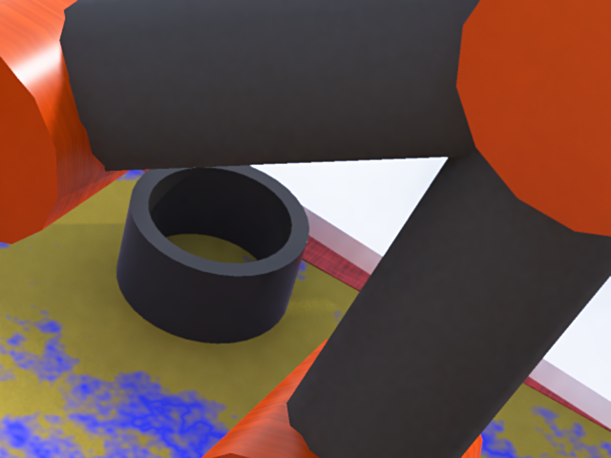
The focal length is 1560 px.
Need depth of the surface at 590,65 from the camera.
Approx. 41.1 cm.
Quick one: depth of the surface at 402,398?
Approx. 52.3 cm.
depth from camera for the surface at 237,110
Approx. 49.5 cm.
